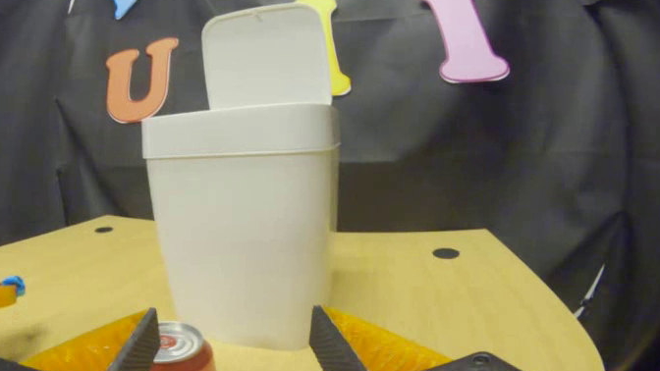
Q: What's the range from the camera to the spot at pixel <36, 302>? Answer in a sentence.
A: The distance between the lens and the spot at pixel <36, 302> is 0.300 m.
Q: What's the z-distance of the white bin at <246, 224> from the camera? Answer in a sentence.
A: The white bin at <246, 224> is at a depth of 0.283 m.
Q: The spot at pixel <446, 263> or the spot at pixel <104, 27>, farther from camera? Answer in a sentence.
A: Of the pair the spot at pixel <446, 263> and the spot at pixel <104, 27>, the one farther out is the spot at pixel <104, 27>.
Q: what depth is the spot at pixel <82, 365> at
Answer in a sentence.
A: The spot at pixel <82, 365> appears at a camera distance of 0.065 m.
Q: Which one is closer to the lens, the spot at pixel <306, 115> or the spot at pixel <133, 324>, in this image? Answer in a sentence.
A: Between the spot at pixel <306, 115> and the spot at pixel <133, 324>, the one closer to the camera is the spot at pixel <133, 324>.
